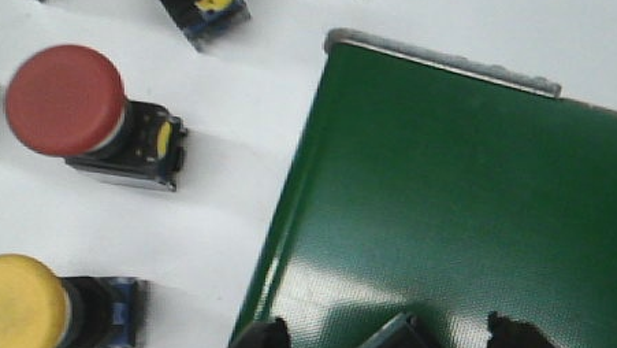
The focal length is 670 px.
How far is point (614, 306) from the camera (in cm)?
20.8
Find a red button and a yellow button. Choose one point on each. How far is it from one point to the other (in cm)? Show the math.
Red button: at (66, 100), depth ~ 21.7 cm
Yellow button: at (8, 300), depth ~ 20.5 cm
Offset in the image plane ~ 6.4 cm
Depth offset = 21.7 - 20.5 = 1.2 cm
Total distance = sqrt(offset in the image plane**2 + depth offset**2) = sqrt(6.4**2 + 1.2**2) = 6.5 cm
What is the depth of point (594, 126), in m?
0.218
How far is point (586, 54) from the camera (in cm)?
29.3
